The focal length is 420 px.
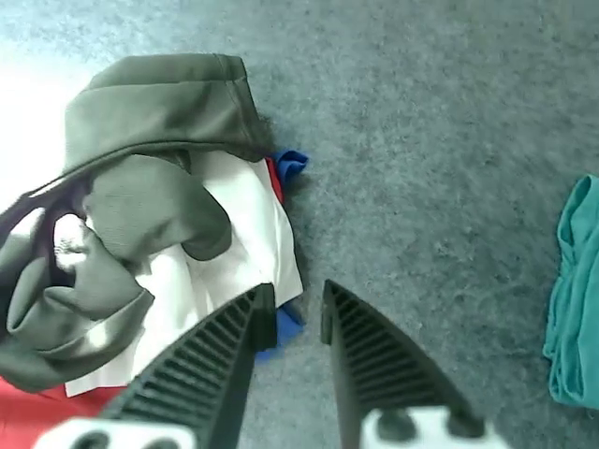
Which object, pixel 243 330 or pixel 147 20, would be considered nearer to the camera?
pixel 243 330

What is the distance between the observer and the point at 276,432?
29.3 centimetres

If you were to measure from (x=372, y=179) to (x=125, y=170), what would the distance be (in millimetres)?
181

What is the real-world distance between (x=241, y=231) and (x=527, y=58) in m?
0.269

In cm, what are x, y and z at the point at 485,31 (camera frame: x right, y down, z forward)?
(15.1, -15.7, 34.3)

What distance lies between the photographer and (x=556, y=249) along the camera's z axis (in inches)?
12.02

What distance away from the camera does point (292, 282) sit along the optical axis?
0.949ft

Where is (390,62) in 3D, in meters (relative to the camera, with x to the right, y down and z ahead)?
(0.075, -0.132, 0.343)

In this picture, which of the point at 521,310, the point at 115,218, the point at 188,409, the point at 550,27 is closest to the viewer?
the point at 188,409

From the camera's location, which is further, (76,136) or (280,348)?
(280,348)

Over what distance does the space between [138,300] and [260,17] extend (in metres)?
0.265

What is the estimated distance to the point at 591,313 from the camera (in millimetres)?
266

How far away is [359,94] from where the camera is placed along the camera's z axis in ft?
1.111

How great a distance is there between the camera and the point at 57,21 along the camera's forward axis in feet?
1.229

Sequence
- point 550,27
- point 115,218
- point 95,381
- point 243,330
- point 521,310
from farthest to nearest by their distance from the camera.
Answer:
point 550,27 > point 521,310 > point 95,381 > point 115,218 > point 243,330

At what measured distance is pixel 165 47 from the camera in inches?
14.23

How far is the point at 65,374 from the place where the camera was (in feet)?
0.742

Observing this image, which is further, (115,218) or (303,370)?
(303,370)

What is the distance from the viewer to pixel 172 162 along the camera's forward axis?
22.8 cm

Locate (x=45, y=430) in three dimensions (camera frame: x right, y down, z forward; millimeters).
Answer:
(-178, 144, 296)

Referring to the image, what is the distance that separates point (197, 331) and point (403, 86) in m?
0.291

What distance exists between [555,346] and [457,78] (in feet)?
0.692

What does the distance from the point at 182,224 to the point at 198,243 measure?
0.051 ft
